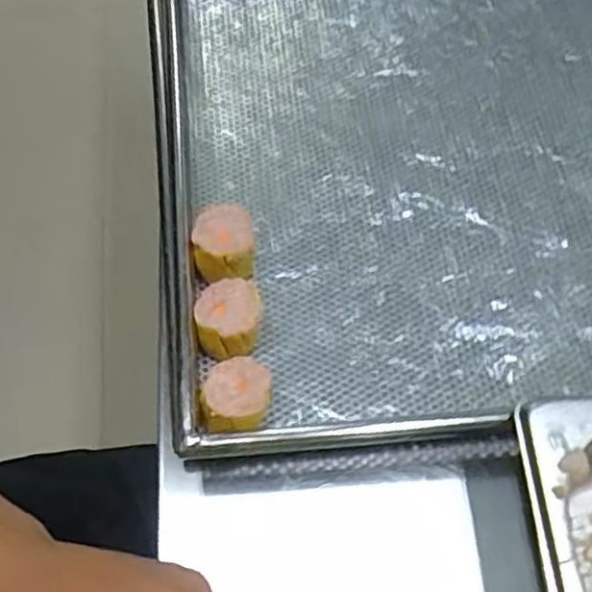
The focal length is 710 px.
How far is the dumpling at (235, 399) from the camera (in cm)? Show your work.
Endpoints: (235, 356), (235, 433)
Actual size: about 4.1 cm
Size in pixels = 433 - 356 = 77 px
Distance from the camera = focal length * actual size / size in pixels = 710 * 4.1 / 77 = 37.8 cm
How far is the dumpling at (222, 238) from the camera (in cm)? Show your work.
Endpoints: (217, 203), (217, 281)
Actual size: about 4.7 cm
Size in pixels = 281 - 203 = 78 px
Distance from the camera = focal length * actual size / size in pixels = 710 * 4.7 / 78 = 42.8 cm
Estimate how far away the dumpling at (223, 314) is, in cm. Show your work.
Endpoints: (228, 278), (228, 358)
Actual size: about 4.6 cm
Size in pixels = 358 - 278 = 80 px
Distance from the camera = focal length * actual size / size in pixels = 710 * 4.6 / 80 = 40.8 cm
